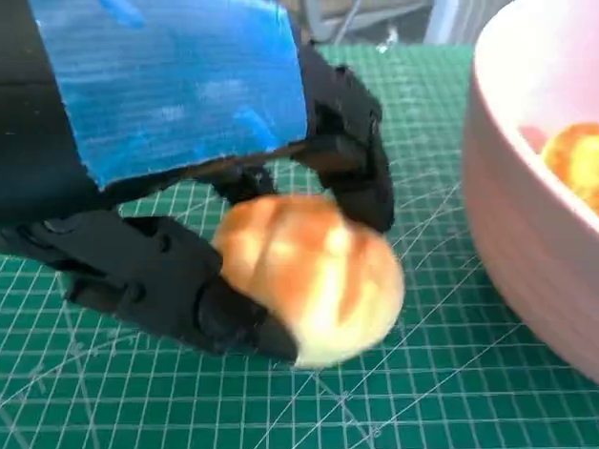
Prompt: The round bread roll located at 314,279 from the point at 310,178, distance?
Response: That's roughly 0.108 metres.

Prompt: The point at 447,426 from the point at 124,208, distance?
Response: That's roughly 0.190 metres.

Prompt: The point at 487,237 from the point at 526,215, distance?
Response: That's roughly 0.030 metres.

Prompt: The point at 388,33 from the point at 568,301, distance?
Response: That's roughly 1.227 metres.

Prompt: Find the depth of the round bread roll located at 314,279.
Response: Somewhere near 0.126 metres.

